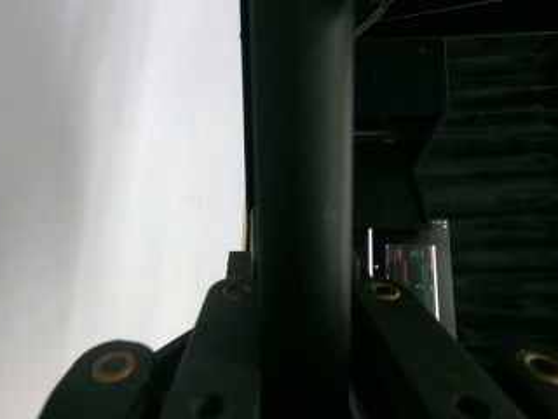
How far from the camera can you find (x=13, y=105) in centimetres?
13.9

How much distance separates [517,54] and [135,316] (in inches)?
103.85

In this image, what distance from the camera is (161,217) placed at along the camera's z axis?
0.26m

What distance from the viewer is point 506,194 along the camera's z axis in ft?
6.78

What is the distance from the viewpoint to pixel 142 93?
23.2 centimetres

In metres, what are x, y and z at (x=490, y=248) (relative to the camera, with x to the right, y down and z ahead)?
(1.095, 0.204, 2.019)

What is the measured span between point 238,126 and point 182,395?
0.42 meters

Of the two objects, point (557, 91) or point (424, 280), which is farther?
point (557, 91)

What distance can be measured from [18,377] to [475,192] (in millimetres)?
2258

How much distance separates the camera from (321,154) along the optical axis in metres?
0.05

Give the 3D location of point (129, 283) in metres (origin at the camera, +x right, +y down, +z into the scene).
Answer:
(-0.088, 0.044, 0.219)

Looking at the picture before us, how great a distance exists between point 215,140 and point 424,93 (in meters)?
1.39

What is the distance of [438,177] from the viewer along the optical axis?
211.0 cm

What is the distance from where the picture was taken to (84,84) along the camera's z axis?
0.589 feet

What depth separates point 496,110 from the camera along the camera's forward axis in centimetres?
216.5

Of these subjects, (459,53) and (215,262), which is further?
(459,53)

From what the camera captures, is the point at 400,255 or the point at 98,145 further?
the point at 400,255
